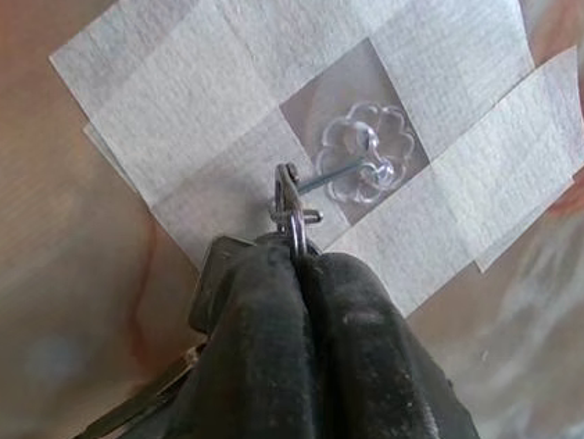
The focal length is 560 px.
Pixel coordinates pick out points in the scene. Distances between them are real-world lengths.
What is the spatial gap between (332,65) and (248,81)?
0.017 meters

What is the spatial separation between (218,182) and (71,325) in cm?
4.0

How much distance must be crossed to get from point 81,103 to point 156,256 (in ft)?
0.105

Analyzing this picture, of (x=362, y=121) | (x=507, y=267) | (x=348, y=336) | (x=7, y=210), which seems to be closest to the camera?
(x=348, y=336)

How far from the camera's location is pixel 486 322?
0.152 meters

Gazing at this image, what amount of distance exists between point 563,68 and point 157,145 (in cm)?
9.5

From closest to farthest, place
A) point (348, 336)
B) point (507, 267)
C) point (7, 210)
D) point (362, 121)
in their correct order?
point (348, 336), point (7, 210), point (362, 121), point (507, 267)

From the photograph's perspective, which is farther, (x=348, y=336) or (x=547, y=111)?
(x=547, y=111)

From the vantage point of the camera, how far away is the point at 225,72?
10.5cm

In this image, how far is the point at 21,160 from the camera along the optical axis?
93 millimetres

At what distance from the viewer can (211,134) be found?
107mm

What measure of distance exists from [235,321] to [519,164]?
89 mm

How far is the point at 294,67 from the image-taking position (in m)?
0.109

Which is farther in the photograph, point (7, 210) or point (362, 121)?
point (362, 121)

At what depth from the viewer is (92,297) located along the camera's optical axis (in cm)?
10.6

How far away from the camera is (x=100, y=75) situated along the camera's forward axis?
9.5cm

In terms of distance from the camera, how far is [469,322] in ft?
0.491

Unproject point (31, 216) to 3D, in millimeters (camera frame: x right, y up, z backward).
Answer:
(-46, 1, -97)

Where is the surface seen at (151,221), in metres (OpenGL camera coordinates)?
(-0.027, -0.001, -0.106)

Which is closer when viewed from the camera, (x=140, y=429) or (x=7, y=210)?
(x=7, y=210)

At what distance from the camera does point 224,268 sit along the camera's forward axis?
11.3 cm

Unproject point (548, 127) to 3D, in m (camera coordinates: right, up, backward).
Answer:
(0.061, 0.022, -0.139)
